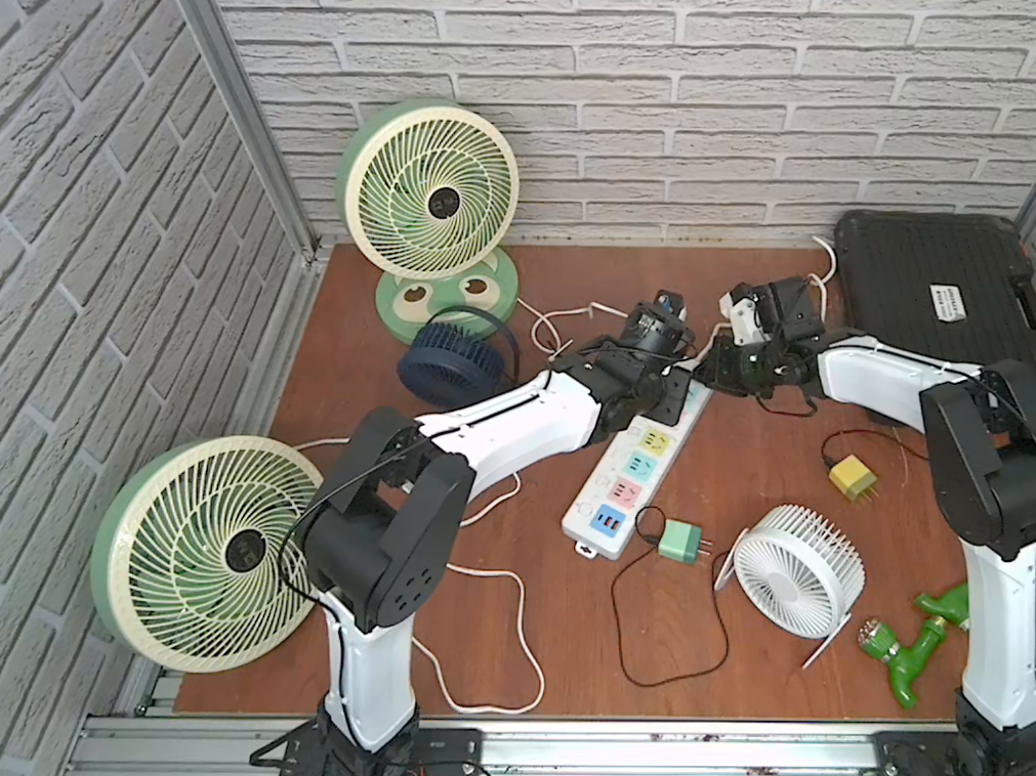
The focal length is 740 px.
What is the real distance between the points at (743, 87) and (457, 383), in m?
0.57
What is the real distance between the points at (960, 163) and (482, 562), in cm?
91.0
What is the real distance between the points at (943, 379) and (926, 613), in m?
0.38
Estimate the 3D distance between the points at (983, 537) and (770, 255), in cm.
71.5
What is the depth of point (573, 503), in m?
0.91
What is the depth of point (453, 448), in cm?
52.4
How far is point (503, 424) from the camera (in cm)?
57.5
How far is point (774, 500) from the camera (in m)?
0.95
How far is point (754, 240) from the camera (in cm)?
126.3
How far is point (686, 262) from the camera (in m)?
1.22
